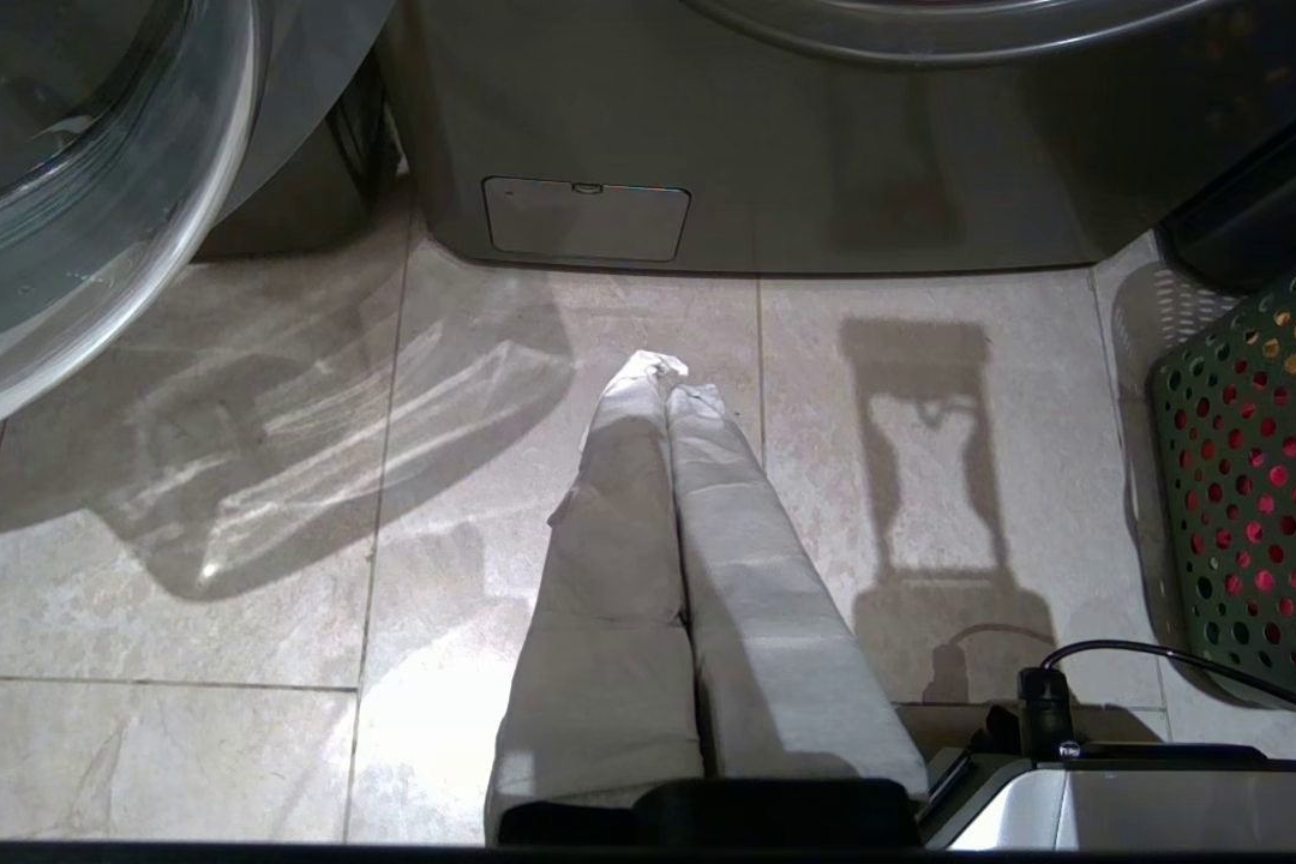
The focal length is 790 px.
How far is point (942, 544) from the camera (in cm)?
68.1
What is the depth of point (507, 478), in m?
0.684
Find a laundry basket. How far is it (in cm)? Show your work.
Pixel: (1254, 385)
Edges: (1254, 295), (1254, 675)
Size in the image = 675 − 295 = 380 px
True size ≈ 28.6 cm
Distance from the camera = focal length × true size / size in the image = 790 × 28.6 / 380 = 59.5 cm
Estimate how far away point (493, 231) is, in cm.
67.1
